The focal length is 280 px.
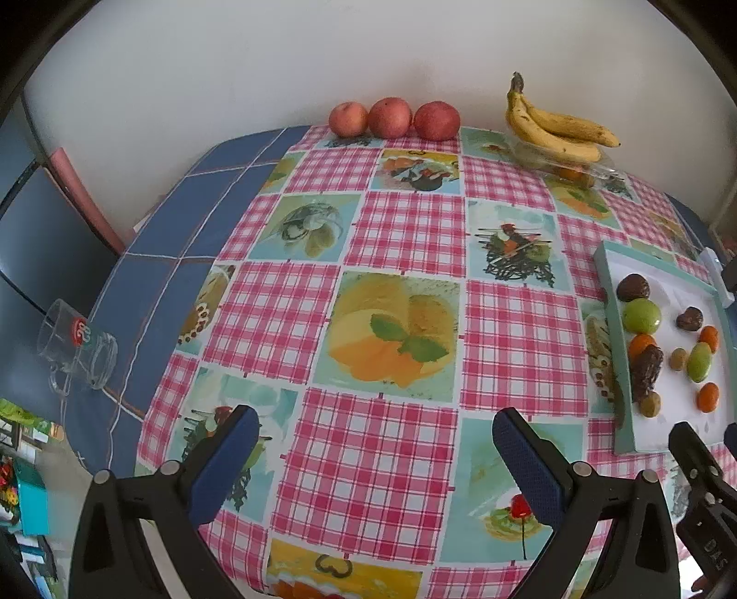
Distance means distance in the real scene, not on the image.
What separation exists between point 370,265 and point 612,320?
0.257 m

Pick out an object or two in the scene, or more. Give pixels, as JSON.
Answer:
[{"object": "glass mug", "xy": [75, 346]}]

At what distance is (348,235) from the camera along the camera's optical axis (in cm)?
30.3

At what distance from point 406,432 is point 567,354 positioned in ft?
0.531

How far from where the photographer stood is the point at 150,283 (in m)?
0.315

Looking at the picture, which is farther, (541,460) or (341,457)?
(341,457)

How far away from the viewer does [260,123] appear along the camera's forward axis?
486mm

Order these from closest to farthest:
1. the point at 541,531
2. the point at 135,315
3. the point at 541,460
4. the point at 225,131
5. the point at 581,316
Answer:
the point at 541,460 → the point at 541,531 → the point at 581,316 → the point at 135,315 → the point at 225,131

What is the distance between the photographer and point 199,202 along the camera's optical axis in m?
0.392

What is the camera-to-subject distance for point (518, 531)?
0.487 feet

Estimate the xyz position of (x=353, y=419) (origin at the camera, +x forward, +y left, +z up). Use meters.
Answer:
(0.210, 0.015, -0.073)

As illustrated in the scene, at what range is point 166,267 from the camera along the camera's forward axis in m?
0.323

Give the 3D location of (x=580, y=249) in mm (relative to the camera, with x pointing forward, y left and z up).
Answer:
(266, -250, 90)

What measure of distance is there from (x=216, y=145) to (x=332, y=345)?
2.155 feet

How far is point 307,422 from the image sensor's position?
0.692 feet

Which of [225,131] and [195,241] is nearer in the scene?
[195,241]

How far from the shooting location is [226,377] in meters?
0.236
